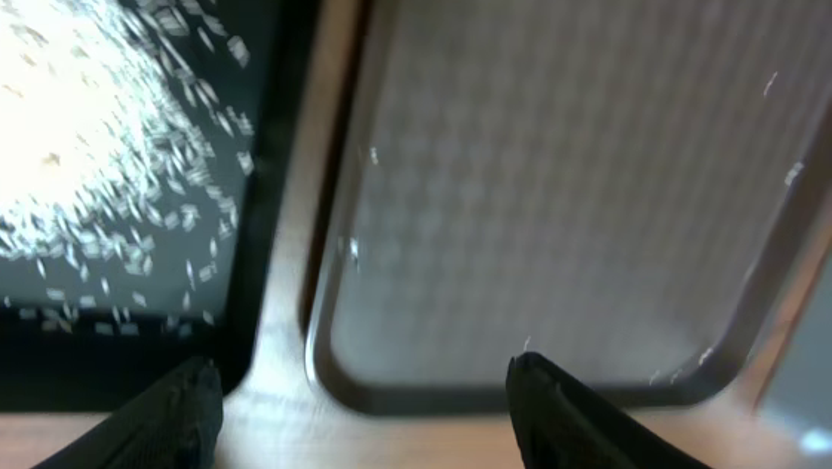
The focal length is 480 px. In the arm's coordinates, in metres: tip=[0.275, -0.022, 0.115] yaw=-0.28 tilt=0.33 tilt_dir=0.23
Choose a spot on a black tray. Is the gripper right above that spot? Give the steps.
Black tray: pixel (3, 365)
Spot straight below the gripper: (280, 210)
Gap right in the picture ≈ -0.110 m
Gap up in the picture ≈ -0.052 m
Picture right, in the arm's axes = (cos(yaw), sin(yaw)) = (cos(-0.28), sin(-0.28)) = (0.961, -0.276)
Picture up, in the arm's axes = (-sin(yaw), cos(yaw)) = (0.276, 0.961)
Move = gap right × picture right + gap up × picture up = -0.110 × (0.961, -0.276) + (-0.052) × (0.276, 0.961) = (-0.120, -0.020) m
Target = tip + move = (0.275, -0.022) + (-0.120, -0.020) = (0.155, -0.042) m
Length of the move = √((-0.120)² + (-0.020)²) = 0.122 m
Lined up (within 0.02 m)? 0.122 ≥ 0.02, so no
